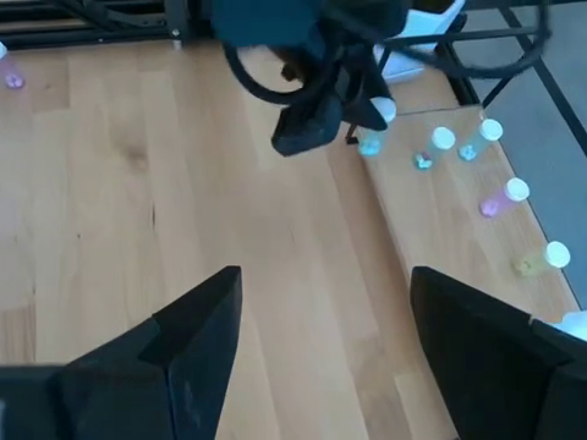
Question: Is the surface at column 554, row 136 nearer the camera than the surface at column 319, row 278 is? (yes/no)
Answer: no

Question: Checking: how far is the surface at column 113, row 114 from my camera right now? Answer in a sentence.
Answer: It's roughly 53.4 cm from the lens.

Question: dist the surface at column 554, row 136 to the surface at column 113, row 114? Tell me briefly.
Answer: 188.2 cm

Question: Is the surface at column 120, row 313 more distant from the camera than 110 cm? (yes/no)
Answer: no

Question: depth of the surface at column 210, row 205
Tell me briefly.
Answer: 50.5 cm from the camera.

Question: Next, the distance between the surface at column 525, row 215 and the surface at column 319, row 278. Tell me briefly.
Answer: About 27.6 cm apart.

